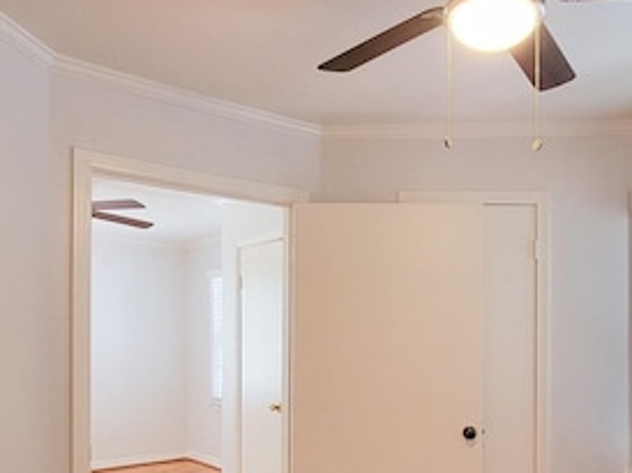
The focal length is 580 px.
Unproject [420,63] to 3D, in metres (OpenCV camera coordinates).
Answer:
(0.43, -0.64, 2.36)

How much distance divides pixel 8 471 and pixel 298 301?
4.39 ft

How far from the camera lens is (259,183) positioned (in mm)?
2921

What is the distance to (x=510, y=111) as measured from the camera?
2.79m

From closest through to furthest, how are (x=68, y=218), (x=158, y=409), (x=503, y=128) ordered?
(x=68, y=218)
(x=503, y=128)
(x=158, y=409)

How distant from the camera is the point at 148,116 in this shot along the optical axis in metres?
2.70

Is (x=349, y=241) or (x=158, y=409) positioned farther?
(x=158, y=409)

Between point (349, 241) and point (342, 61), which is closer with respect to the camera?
point (342, 61)

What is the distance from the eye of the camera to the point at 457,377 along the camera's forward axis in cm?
267

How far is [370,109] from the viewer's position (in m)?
2.88

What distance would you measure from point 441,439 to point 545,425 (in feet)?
1.76

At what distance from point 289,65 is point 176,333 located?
4887mm

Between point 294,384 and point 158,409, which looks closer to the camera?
point 294,384

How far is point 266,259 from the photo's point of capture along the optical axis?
4.05 meters

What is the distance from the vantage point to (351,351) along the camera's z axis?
2.76 metres

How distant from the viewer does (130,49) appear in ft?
7.94

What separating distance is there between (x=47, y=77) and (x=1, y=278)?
806 mm

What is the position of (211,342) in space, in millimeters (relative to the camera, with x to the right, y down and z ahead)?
(-1085, 1204, 6458)

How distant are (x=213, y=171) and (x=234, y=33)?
74 centimetres

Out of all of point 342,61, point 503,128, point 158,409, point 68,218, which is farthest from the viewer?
point 158,409

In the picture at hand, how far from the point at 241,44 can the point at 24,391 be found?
1.45m

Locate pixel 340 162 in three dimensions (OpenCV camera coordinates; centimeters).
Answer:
(16, -35, 311)

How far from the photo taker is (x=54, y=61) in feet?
8.24
